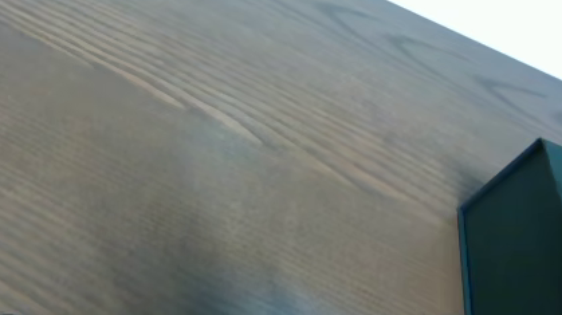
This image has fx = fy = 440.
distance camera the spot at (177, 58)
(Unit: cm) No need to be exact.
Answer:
35
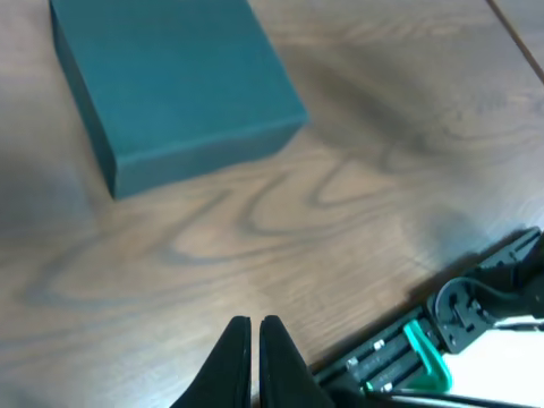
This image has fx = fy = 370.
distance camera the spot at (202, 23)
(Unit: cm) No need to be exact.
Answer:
37
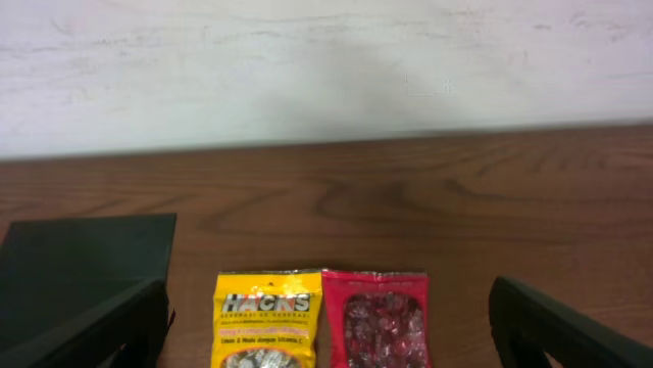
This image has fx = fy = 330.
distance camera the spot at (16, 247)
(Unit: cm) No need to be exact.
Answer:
38
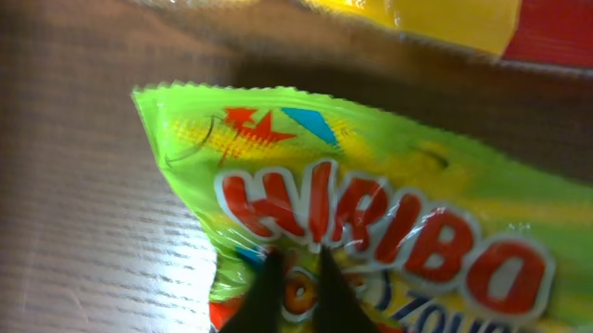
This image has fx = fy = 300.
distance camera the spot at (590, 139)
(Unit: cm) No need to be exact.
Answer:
10
